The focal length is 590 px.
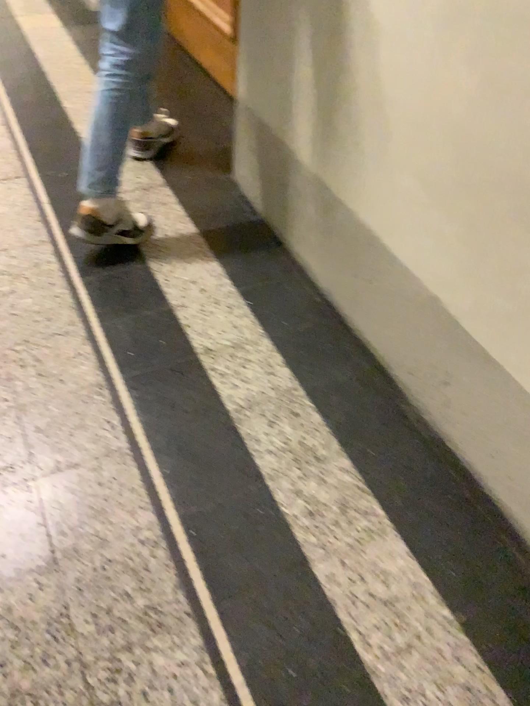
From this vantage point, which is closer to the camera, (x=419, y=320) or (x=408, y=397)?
(x=419, y=320)

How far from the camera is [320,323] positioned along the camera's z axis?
5.37 ft

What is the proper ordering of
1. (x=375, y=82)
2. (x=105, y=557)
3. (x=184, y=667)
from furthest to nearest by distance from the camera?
1. (x=375, y=82)
2. (x=105, y=557)
3. (x=184, y=667)

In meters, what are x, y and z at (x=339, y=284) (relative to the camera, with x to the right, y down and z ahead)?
(0.22, -0.18, 1.69)

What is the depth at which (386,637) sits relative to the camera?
3.50 feet

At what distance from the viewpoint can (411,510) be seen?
4.10 ft

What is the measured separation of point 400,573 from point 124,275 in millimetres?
1098

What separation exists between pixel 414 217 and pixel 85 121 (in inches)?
63.7

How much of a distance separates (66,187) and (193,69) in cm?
103

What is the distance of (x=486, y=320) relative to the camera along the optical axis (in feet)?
3.75

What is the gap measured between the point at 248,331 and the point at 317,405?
0.30 metres

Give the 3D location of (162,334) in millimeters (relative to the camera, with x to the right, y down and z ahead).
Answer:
(-268, -31, 1553)

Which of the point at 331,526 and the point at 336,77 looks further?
the point at 336,77

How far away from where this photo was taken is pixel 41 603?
3.47 ft

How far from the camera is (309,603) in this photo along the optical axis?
3.61 ft

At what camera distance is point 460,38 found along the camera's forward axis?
3.40 ft

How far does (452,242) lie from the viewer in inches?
46.8

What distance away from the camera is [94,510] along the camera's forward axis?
1.19m

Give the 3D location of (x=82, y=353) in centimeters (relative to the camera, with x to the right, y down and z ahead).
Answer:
(-46, 2, 148)

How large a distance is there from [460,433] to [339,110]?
84 centimetres

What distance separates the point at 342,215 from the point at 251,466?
0.73 m

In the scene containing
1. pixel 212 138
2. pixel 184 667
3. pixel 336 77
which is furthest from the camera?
pixel 212 138

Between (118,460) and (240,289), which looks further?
(240,289)
